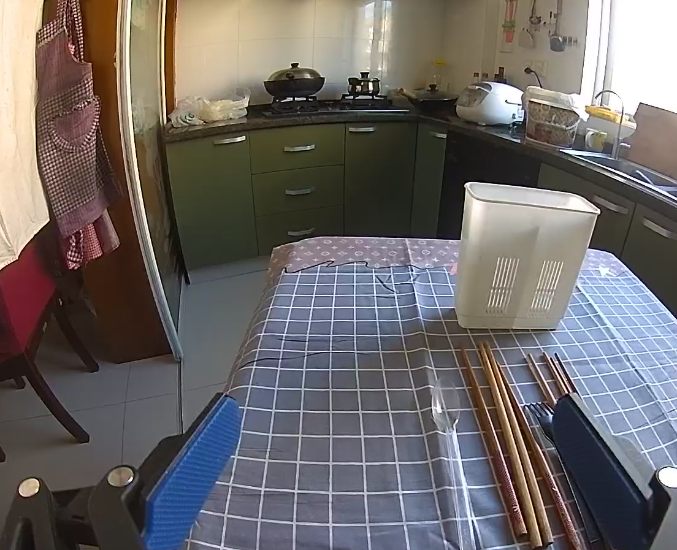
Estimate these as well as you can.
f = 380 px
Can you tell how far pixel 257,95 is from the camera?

Estimated at 80.3 in.

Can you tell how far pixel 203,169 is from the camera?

Estimated at 65.5 in.

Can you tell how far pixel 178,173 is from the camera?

Estimated at 64.3 in.

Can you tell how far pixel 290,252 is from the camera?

Estimated at 23.9 in.

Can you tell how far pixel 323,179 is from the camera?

Estimated at 74.1 in.

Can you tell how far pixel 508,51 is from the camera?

Estimated at 68.2 in.

